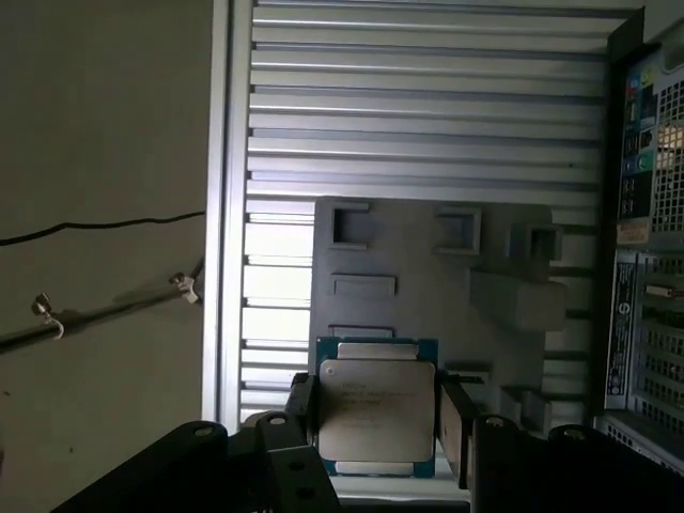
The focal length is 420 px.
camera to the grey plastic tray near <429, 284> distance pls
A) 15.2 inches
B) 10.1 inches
A
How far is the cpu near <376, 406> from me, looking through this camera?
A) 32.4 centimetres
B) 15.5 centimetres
B
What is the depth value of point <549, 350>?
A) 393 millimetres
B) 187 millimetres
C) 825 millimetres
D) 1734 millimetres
A
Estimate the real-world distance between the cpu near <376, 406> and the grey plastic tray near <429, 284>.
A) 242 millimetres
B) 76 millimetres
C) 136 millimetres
A
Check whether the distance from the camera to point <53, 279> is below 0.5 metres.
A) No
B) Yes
A
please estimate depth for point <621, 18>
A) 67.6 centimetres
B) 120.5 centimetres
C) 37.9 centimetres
C
